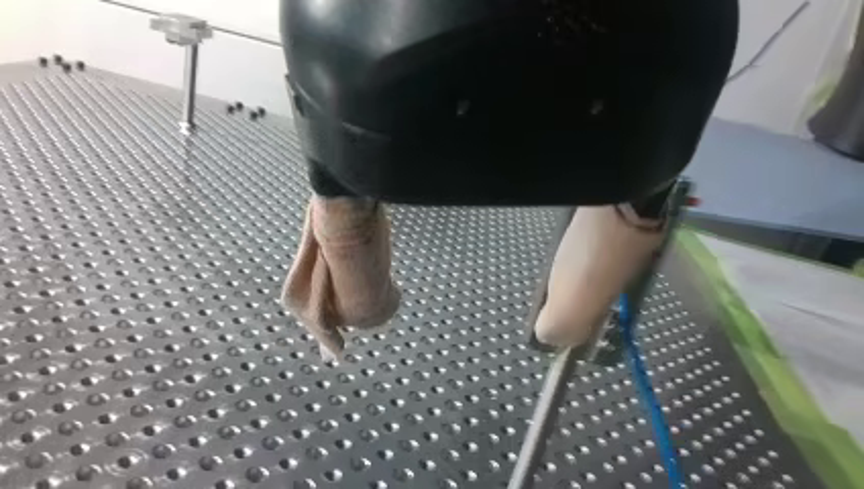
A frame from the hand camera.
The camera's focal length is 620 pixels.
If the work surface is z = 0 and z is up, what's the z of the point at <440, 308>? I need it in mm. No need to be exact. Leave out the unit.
0
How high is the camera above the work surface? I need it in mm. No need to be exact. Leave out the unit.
202
